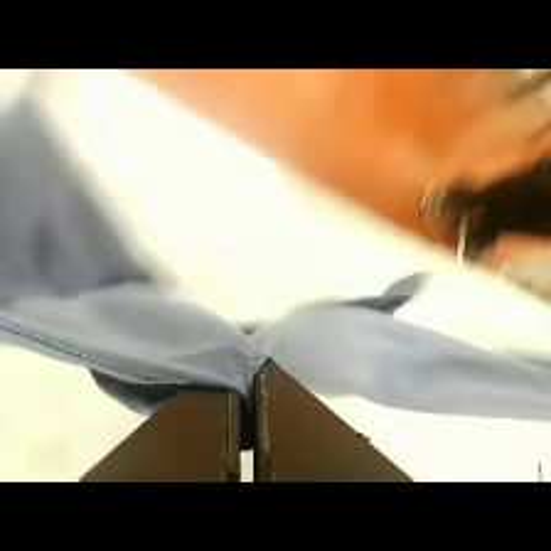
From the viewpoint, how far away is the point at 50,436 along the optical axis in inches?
19.80

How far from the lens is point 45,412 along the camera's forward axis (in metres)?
0.504

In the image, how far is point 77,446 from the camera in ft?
1.696

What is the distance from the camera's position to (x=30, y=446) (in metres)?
0.491

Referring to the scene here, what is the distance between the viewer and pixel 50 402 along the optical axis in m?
0.509

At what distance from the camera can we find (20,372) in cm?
49.6

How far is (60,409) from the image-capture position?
51.4 cm

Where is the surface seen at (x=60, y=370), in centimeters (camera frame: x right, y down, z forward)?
(-17.3, 7.5, 52.0)

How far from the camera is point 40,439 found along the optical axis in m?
0.497

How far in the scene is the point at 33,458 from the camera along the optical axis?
1.608 ft
